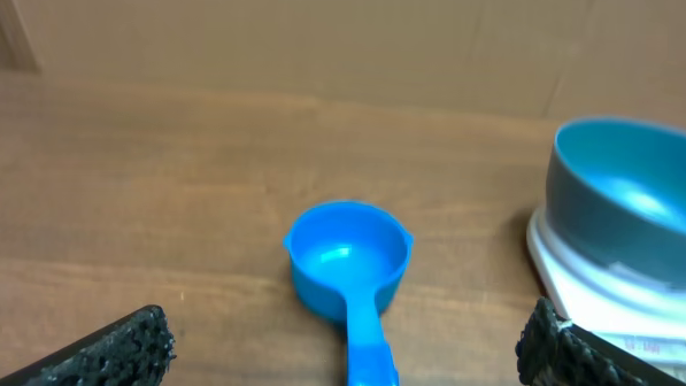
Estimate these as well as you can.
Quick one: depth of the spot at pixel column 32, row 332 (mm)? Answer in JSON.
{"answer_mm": 246}
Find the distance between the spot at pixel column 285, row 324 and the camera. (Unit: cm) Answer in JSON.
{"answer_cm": 26.1}
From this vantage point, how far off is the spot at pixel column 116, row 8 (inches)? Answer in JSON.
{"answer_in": 20.5}
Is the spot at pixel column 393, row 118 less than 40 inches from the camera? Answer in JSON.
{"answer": true}
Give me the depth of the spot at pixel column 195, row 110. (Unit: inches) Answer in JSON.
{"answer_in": 20.7}
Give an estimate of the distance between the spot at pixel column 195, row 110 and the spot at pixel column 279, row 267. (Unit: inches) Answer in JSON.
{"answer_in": 12.6}
